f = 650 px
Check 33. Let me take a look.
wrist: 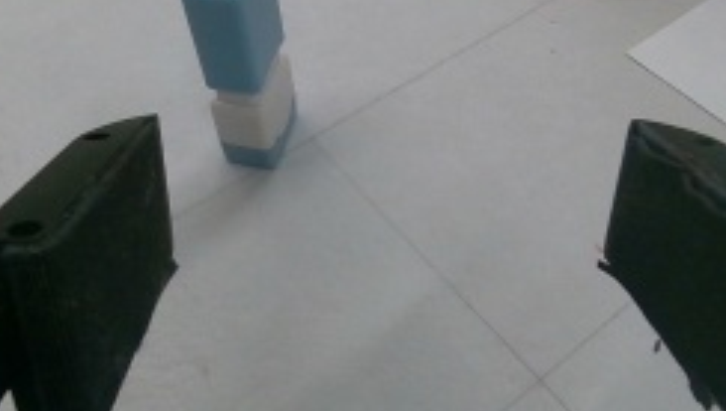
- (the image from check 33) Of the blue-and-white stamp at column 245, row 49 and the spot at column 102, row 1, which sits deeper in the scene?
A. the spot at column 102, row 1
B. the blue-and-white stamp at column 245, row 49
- A
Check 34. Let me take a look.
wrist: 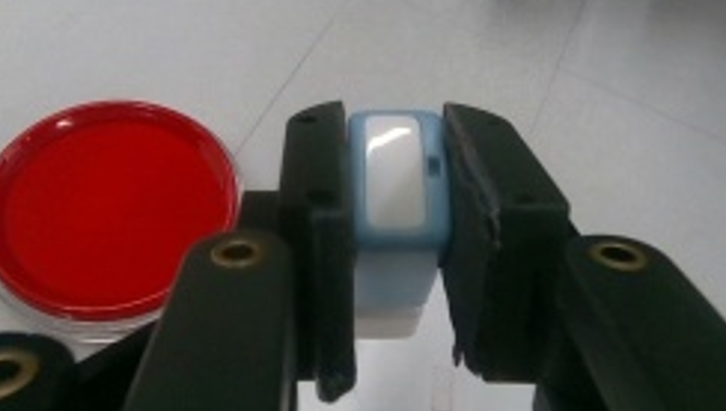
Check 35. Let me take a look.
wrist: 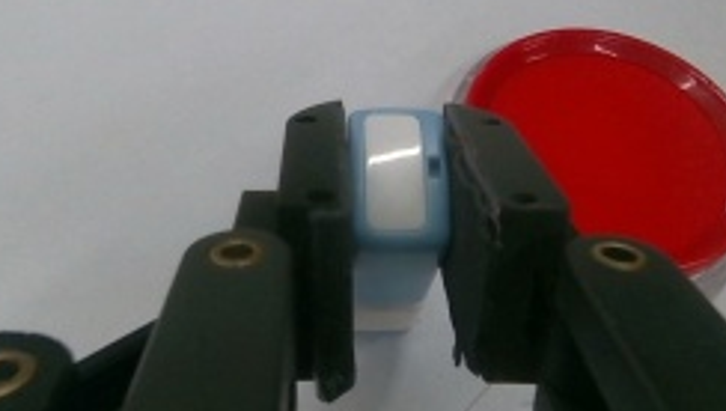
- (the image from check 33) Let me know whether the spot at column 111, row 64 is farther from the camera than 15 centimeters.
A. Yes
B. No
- A
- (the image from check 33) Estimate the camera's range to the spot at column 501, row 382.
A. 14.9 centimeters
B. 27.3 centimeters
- A
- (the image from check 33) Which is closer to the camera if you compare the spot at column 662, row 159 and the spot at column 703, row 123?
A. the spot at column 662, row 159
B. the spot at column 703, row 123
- A
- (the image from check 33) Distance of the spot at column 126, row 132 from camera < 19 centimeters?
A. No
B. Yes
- B
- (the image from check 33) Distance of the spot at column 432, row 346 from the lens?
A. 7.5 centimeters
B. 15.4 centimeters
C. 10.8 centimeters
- B
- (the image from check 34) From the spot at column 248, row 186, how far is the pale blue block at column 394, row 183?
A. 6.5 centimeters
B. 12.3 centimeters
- B
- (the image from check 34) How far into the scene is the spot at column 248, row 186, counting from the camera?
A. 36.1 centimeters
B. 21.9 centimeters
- B
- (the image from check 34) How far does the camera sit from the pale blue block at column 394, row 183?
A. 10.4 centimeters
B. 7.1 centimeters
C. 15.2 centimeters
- A
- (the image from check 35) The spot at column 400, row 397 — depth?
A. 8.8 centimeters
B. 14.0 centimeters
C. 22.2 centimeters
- B
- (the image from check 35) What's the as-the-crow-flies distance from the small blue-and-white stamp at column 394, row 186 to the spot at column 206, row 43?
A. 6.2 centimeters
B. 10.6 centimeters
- B
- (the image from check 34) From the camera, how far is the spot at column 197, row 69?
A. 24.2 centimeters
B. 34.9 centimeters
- A
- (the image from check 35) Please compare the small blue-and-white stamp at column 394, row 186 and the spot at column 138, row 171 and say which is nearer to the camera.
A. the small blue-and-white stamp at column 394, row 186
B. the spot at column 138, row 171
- A
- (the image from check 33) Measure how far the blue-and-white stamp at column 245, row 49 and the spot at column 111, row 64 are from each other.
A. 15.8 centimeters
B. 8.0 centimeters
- B
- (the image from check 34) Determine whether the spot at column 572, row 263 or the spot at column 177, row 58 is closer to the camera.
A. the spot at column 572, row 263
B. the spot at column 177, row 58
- A
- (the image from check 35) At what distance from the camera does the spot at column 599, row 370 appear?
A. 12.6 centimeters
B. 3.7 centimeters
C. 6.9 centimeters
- C
